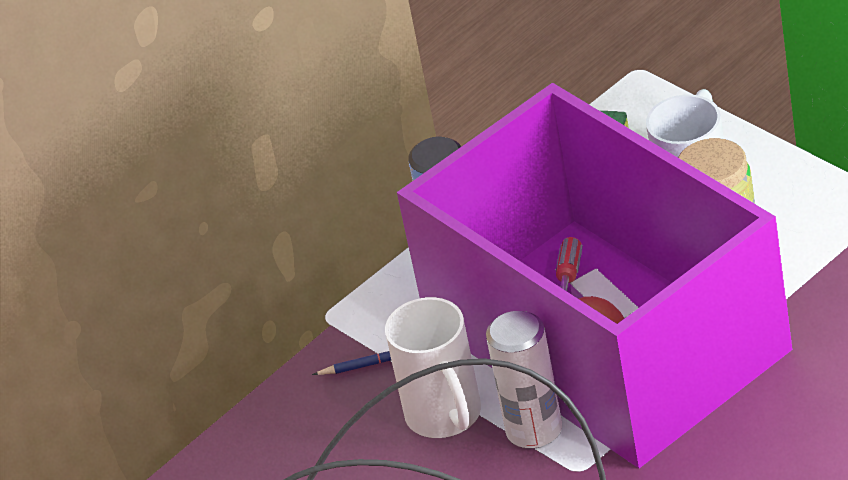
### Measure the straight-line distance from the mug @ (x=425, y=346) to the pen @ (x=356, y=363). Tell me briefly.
From the mug @ (x=425, y=346) to the pen @ (x=356, y=363) it is 0.09 m.

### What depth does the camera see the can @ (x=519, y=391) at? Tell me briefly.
Measured from the camera, the can @ (x=519, y=391) is 3.26 m away.

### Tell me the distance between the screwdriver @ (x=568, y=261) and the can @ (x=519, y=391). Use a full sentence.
The Euclidean distance from the screwdriver @ (x=568, y=261) to the can @ (x=519, y=391) measures 0.22 m.

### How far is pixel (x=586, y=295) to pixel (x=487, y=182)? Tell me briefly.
The Euclidean distance from pixel (x=586, y=295) to pixel (x=487, y=182) measures 0.14 m.

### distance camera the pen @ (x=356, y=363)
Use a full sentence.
The distance from the camera to the pen @ (x=356, y=363) is 3.43 m.

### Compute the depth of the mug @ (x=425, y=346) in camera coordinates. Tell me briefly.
The camera depth at the mug @ (x=425, y=346) is 3.37 m.

